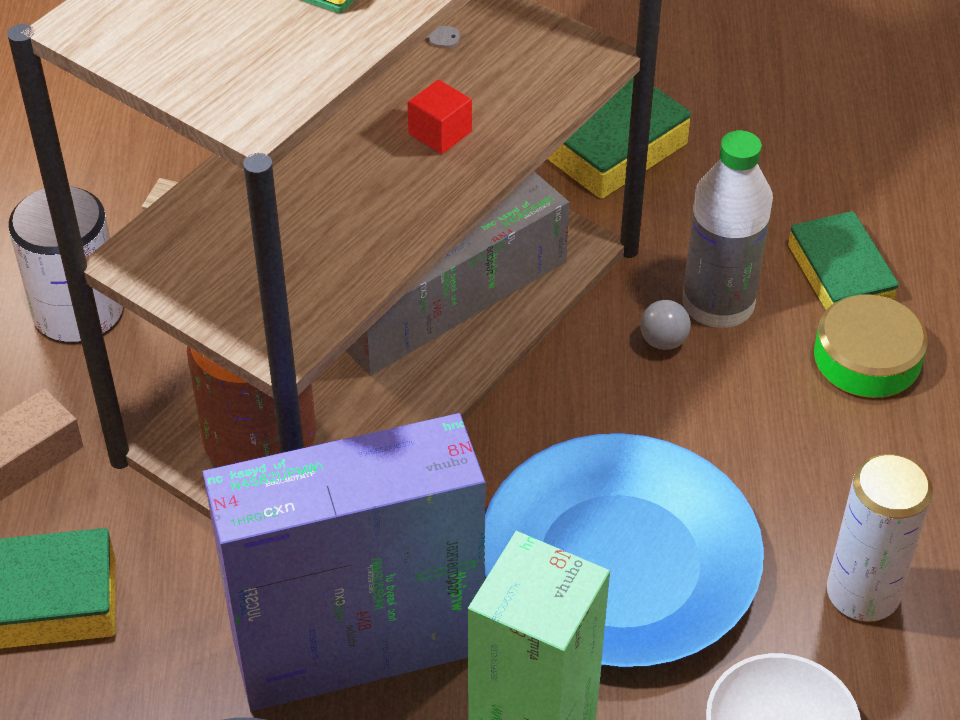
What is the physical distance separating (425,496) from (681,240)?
505mm

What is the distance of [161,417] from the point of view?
145.8 cm

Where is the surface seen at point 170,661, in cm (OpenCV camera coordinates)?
(-21.7, 21.2, 133.0)

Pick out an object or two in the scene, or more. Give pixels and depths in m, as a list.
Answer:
- key (444, 37): 1.434 m
- cube (440, 116): 1.333 m

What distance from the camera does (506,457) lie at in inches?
57.03

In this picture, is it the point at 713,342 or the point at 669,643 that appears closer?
the point at 669,643

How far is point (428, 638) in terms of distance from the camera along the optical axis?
129.9 centimetres

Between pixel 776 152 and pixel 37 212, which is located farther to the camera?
pixel 776 152

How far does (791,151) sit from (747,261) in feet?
0.747

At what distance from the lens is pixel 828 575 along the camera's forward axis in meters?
1.379

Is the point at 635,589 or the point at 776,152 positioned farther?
the point at 776,152

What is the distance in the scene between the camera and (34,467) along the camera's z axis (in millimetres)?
1427

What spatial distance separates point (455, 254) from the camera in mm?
1473

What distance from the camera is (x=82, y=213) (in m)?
1.464

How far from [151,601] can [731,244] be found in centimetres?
51.3

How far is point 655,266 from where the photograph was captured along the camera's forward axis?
1.579m

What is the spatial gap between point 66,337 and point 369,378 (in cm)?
24.8

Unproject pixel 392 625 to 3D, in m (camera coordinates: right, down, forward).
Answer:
(-0.059, 0.178, 1.274)
